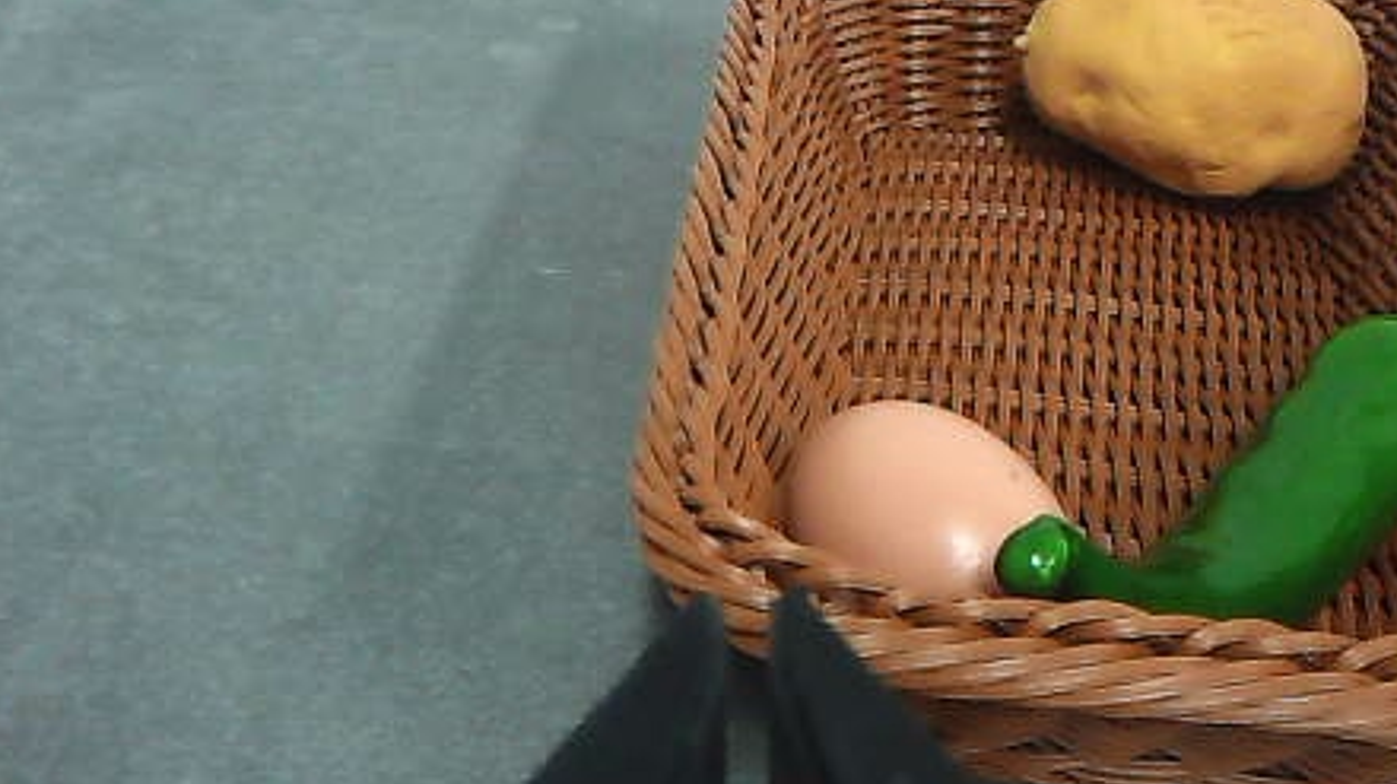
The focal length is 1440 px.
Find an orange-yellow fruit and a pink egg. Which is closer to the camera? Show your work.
Orange-yellow fruit: pixel (1198, 68), depth ≈ 37.0 cm
Pink egg: pixel (915, 496), depth ≈ 24.8 cm
Compare the depths: 24.8 < 37.0
Answer: pink egg
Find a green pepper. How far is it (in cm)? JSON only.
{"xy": [1296, 474], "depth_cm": 27.2}
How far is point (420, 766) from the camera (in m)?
0.245
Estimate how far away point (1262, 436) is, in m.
0.288
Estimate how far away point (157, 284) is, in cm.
35.5
